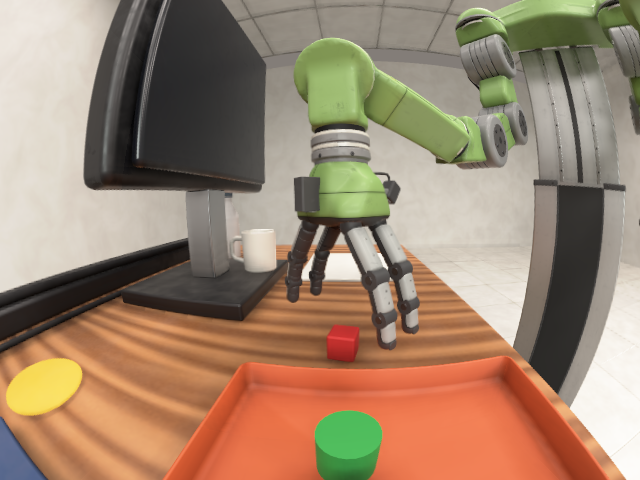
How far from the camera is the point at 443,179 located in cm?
464.4

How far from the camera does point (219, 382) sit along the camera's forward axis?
0.722ft

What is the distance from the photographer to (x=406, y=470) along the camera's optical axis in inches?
4.52

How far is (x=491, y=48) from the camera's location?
1.153 ft

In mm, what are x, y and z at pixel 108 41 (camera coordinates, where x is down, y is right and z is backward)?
(-273, -291, -186)

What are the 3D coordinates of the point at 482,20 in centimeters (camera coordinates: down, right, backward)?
(-50.3, 37.2, -34.4)

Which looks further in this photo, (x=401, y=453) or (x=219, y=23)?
(x=219, y=23)

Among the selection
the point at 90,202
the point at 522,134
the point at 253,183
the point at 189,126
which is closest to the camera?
the point at 189,126

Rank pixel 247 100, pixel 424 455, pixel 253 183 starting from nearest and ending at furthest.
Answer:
pixel 424 455
pixel 247 100
pixel 253 183

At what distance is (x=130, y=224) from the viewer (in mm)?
2289

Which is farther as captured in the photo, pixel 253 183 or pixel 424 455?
pixel 253 183

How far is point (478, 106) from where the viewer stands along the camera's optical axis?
428.0 centimetres

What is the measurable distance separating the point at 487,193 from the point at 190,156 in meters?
5.699

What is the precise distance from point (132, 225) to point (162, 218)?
55.6 centimetres

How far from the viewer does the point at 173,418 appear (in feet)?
0.521

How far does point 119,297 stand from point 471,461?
624 millimetres

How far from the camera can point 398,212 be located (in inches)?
191.18

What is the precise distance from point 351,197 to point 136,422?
0.278 metres

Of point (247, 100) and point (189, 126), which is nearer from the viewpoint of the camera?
point (189, 126)

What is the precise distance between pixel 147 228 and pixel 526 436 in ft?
10.943

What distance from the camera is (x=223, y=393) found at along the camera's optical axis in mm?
167

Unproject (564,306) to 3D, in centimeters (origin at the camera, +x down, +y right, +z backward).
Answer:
(17.6, 64.6, -43.9)

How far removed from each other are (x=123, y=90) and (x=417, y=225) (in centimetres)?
512.8
